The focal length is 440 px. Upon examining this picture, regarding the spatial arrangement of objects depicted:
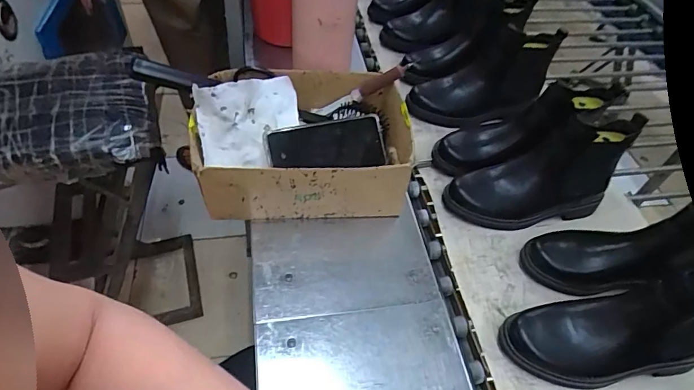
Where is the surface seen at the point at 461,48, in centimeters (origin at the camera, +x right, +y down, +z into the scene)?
(22.2, -28.4, 84.9)

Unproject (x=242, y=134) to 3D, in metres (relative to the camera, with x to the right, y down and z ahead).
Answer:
(-0.141, -0.082, 0.593)

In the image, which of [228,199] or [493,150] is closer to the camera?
[228,199]

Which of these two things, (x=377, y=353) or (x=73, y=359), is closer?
(x=73, y=359)

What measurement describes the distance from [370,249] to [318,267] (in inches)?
3.01

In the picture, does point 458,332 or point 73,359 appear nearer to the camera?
point 73,359

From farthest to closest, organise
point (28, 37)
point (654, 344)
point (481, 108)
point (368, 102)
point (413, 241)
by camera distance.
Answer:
point (28, 37) → point (481, 108) → point (368, 102) → point (413, 241) → point (654, 344)

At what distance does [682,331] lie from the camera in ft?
1.526

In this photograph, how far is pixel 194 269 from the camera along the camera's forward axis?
52.95 inches

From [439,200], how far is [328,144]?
19.2 centimetres

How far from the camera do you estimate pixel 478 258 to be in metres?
0.623

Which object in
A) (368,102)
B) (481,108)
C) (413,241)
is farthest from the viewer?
(481,108)

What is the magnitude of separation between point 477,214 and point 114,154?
1.913 feet

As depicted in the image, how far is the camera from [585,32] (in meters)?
1.044

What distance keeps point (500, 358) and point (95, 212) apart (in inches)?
44.32

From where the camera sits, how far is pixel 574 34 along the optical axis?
40.30 inches

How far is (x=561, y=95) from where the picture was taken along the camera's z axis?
2.154 feet

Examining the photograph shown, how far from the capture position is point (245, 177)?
524 mm

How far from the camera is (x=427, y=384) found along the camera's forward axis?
0.476 meters

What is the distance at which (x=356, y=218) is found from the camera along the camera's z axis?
61.2 centimetres

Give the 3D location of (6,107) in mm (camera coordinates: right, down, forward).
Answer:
(-563, -144, 727)

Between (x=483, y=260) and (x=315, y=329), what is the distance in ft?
0.863

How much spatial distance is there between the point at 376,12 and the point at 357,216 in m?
0.594
